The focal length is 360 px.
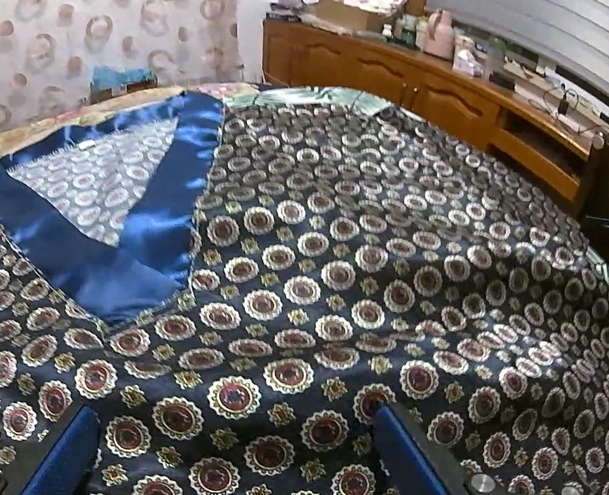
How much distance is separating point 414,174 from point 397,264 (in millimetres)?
122

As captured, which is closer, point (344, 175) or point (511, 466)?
point (511, 466)

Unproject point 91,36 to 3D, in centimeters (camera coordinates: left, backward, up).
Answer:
(105.9, -147.2, 123.8)

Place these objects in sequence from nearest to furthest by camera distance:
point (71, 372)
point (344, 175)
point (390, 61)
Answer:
point (71, 372) → point (344, 175) → point (390, 61)

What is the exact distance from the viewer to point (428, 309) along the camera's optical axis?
17.9 centimetres

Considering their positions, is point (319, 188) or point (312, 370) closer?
point (312, 370)

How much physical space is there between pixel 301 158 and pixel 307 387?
193mm

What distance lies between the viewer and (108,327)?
13.8 centimetres

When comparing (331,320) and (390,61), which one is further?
(390,61)

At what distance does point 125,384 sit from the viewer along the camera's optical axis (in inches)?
4.43

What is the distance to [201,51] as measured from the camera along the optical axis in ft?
6.252

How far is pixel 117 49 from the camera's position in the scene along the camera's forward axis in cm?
161.0

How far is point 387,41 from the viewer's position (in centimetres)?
163.0

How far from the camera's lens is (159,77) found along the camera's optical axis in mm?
1849

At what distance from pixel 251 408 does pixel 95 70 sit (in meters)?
2.144

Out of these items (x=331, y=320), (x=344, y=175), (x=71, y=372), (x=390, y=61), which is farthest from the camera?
(x=390, y=61)

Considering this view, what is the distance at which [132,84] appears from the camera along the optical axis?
63.70 inches

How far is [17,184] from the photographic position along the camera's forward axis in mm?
218

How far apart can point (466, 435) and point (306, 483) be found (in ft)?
0.232

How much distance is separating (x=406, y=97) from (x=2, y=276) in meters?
1.613

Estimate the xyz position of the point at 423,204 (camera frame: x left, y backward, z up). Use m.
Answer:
(-0.087, -0.253, 0.033)

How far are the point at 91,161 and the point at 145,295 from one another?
16.0 centimetres

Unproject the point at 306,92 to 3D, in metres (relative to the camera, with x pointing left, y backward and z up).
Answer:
(-0.010, -0.429, 0.197)
